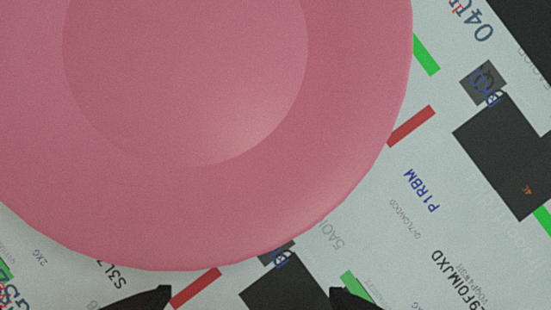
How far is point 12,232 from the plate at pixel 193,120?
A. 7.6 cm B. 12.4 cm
B. 12.4 cm
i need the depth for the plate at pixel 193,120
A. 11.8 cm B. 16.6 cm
B. 16.6 cm
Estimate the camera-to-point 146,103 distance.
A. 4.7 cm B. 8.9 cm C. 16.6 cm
C. 16.6 cm
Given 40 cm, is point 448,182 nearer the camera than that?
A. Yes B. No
A. Yes
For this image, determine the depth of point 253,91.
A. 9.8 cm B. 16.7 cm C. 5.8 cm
B. 16.7 cm
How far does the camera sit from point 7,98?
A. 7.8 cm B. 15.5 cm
B. 15.5 cm
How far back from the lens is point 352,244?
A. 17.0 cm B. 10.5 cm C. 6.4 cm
A. 17.0 cm
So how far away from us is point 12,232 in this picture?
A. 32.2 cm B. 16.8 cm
B. 16.8 cm
